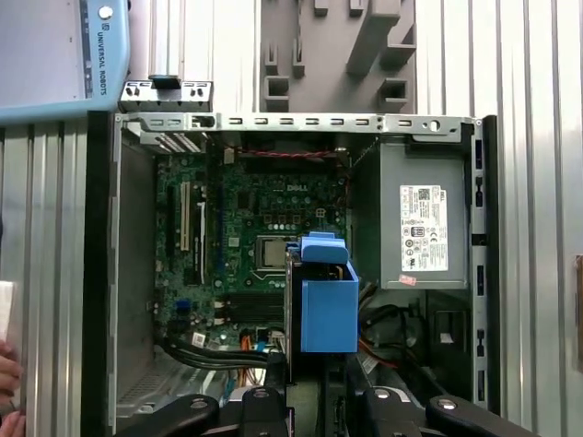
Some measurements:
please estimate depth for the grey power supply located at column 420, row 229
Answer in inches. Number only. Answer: 12.9
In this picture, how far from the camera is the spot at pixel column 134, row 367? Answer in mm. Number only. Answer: 390
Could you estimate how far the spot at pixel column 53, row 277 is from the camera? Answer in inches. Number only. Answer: 18.8
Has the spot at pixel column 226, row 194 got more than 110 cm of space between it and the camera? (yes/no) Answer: No.
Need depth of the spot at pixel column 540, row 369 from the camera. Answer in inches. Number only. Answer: 19.0
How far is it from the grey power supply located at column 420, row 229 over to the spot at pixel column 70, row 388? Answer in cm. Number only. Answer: 48.1
